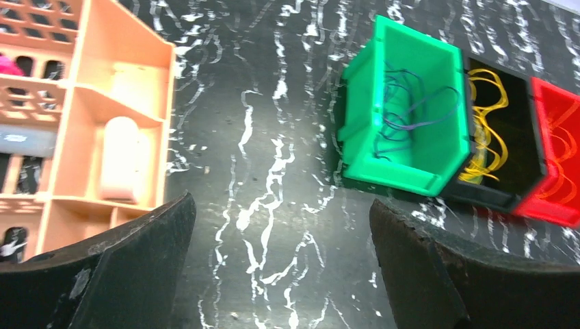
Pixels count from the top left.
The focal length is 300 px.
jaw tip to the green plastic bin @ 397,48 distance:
11.7 inches
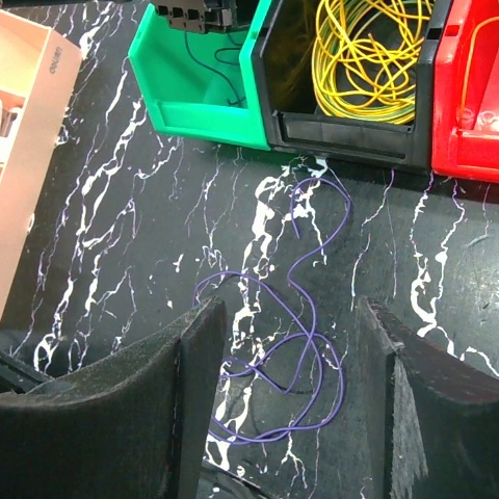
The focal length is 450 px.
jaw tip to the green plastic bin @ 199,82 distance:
12.3 inches
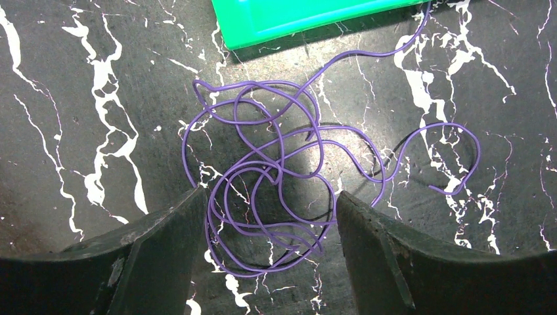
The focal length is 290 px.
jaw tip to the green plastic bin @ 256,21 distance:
3.3 inches
